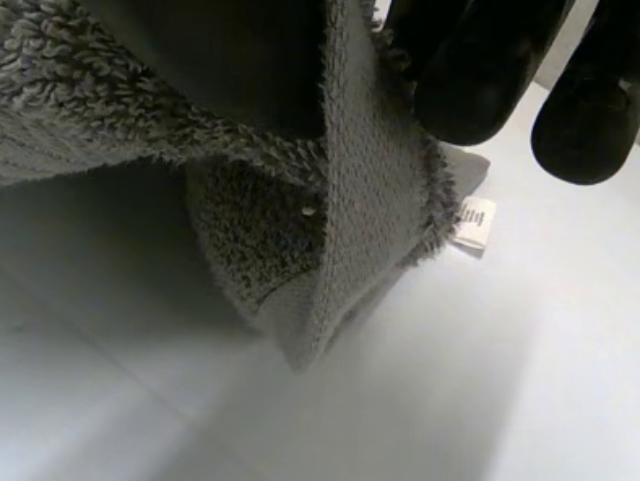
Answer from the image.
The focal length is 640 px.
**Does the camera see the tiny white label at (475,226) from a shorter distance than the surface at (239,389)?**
no

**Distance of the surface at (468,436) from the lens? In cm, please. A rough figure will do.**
roughly 21 cm

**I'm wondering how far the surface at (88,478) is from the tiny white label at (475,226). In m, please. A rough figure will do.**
roughly 0.21 m

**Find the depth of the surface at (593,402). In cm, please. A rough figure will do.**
roughly 25 cm

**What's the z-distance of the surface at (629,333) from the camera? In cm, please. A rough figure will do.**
roughly 30 cm

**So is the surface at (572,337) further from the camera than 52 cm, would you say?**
no

